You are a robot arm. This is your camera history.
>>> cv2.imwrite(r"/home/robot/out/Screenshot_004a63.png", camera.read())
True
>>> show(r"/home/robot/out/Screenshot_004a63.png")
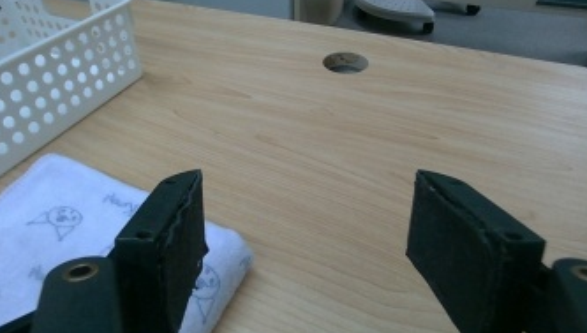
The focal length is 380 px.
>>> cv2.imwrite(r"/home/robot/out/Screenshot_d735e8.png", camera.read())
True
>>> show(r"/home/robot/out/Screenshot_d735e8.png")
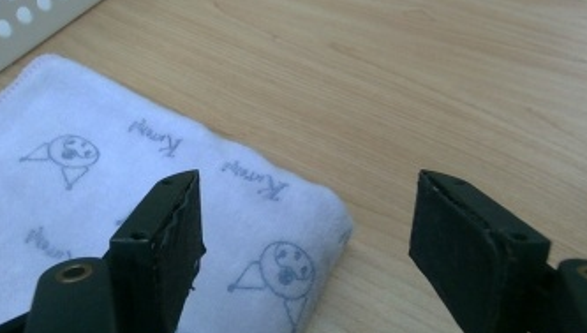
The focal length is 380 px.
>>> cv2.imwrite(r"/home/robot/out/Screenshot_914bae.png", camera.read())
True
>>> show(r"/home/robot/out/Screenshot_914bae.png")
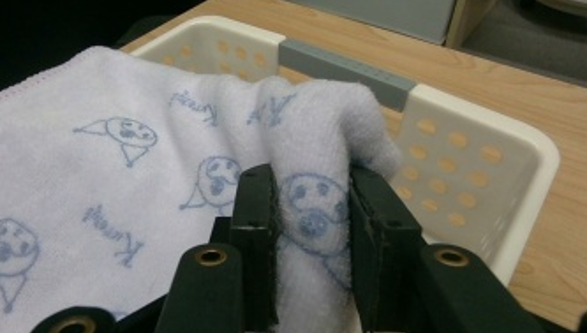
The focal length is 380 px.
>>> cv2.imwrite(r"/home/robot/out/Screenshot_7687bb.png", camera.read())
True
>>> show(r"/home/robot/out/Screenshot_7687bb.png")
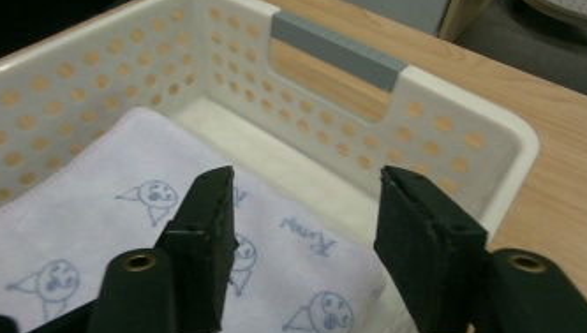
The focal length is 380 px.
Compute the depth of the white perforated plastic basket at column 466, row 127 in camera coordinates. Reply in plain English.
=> The white perforated plastic basket at column 466, row 127 appears at a camera distance of 17.3 cm.
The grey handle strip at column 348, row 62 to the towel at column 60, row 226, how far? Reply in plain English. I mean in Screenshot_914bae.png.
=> Measured point to point, the grey handle strip at column 348, row 62 and the towel at column 60, row 226 are 15.1 cm apart.
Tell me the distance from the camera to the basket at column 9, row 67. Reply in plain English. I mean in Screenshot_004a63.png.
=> Judging by eye, the basket at column 9, row 67 is 27.2 cm from the camera.
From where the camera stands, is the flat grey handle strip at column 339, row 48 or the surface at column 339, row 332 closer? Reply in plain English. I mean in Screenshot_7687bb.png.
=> From the camera's viewpoint, the closer of the flat grey handle strip at column 339, row 48 and the surface at column 339, row 332 is the surface at column 339, row 332.
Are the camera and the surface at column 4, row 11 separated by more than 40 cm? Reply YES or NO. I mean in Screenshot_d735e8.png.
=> NO.
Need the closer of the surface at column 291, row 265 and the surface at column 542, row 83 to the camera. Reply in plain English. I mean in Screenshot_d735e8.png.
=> When the surface at column 291, row 265 and the surface at column 542, row 83 are compared by distance to the camera, the closer is the surface at column 291, row 265.
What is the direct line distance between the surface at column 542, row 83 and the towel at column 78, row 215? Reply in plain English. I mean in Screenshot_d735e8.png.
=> The towel at column 78, row 215 lies at a distance from the surface at column 542, row 83 of about 24.7 cm.
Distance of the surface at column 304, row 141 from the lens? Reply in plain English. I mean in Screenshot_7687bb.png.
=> The distance from the camera to the surface at column 304, row 141 is 24.5 cm.
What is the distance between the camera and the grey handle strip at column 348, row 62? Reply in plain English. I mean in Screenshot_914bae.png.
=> The camera is separated from the grey handle strip at column 348, row 62 by 20.0 cm.
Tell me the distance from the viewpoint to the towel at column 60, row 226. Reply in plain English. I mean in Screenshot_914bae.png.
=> The towel at column 60, row 226 has a depth from the camera of 10.8 cm.
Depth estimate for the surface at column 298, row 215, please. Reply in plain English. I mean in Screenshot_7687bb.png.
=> The depth of the surface at column 298, row 215 is 17.9 cm.
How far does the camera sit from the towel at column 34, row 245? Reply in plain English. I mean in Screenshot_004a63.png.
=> The towel at column 34, row 245 has a depth from the camera of 21.0 cm.
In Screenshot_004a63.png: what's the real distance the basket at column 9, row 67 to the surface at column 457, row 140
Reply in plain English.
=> Taking depth into account, the basket at column 9, row 67 and the surface at column 457, row 140 are 35.3 cm apart.
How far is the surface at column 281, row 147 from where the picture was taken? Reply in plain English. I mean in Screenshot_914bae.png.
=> Along the camera's viewing axis, the surface at column 281, row 147 is 9.6 cm out.
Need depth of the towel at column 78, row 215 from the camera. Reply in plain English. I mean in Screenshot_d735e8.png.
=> Along the camera's viewing axis, the towel at column 78, row 215 is 13.9 cm out.
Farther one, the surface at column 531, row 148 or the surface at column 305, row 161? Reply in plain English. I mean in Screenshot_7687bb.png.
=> Of the pair the surface at column 531, row 148 and the surface at column 305, row 161, the one farther out is the surface at column 305, row 161.
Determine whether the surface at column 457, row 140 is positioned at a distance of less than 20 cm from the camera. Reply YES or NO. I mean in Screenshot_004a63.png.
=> NO.
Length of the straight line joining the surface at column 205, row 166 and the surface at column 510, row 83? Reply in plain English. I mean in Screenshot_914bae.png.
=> The Euclidean distance from the surface at column 205, row 166 to the surface at column 510, row 83 measures 29.1 cm.
